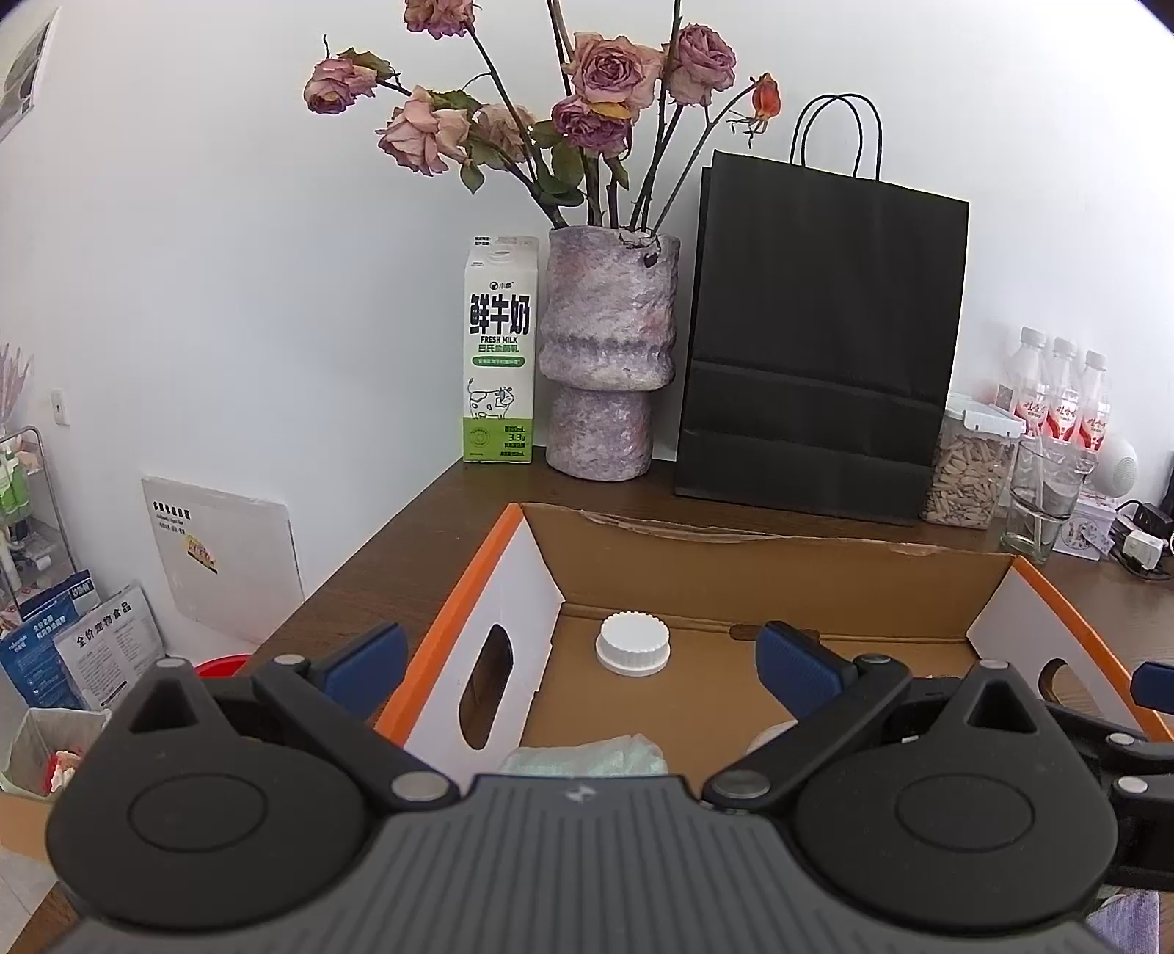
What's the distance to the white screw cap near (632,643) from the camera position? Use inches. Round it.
Its depth is about 11 inches.
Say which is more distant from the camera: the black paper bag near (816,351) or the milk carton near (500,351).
The milk carton is the more distant one.
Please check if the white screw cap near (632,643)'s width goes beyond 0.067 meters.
no
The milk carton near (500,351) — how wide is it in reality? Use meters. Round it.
roughly 0.07 meters
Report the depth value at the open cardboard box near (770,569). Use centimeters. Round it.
Around 31 centimeters.
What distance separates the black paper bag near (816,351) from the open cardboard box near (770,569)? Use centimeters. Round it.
Approximately 25 centimeters.
